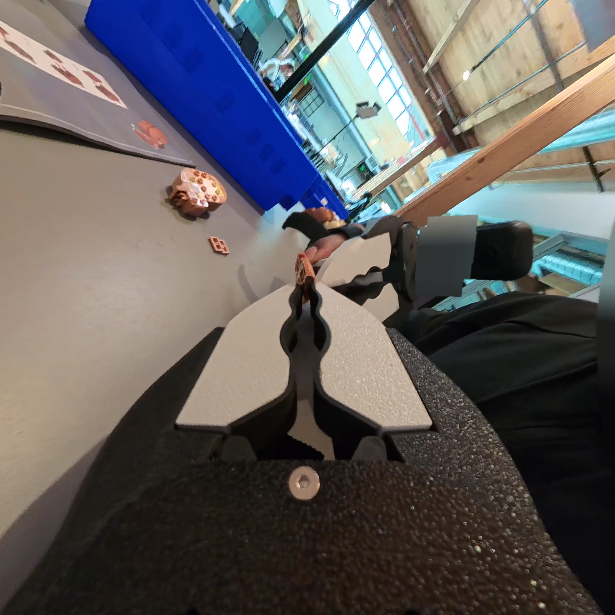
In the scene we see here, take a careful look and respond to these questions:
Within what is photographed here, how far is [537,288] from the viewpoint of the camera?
4.174 meters

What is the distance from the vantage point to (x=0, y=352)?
0.093 meters

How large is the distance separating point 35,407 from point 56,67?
252mm

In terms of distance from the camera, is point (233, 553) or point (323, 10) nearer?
point (233, 553)

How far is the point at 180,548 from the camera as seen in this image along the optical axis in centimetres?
4.1

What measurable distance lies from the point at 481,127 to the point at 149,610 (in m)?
6.269

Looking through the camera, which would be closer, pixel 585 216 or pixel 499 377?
pixel 499 377

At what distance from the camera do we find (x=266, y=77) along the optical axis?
4189 millimetres

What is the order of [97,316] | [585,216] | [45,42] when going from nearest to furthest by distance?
[97,316], [45,42], [585,216]

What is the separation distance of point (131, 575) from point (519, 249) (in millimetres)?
250

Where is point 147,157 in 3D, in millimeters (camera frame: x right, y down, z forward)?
(-143, -134, 231)

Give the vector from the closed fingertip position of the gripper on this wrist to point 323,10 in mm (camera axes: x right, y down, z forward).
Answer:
(293, -5461, 4610)

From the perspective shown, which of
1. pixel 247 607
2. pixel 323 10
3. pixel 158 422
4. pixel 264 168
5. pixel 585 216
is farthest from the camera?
pixel 323 10

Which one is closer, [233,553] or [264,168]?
[233,553]

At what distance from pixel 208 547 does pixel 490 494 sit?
0.174 ft

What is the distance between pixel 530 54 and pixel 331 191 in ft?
13.708

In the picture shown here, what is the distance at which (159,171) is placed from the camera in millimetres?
236

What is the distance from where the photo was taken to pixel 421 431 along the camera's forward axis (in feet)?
0.204

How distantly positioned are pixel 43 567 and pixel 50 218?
0.154 metres

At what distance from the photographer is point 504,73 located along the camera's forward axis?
362.8cm

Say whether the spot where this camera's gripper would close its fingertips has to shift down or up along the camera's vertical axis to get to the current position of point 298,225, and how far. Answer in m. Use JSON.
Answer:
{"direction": "up", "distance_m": 0.065}

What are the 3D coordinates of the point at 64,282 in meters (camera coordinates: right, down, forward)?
(-0.115, -0.012, 0.122)

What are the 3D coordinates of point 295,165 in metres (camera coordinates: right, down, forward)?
(-0.017, -0.202, 0.367)

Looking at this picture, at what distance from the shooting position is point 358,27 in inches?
196.54

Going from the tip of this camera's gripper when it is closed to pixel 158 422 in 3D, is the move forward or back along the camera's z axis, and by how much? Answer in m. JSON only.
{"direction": "back", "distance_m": 0.080}

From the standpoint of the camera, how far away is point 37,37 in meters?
0.193

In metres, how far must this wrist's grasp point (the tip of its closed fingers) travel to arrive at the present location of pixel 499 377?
0.248
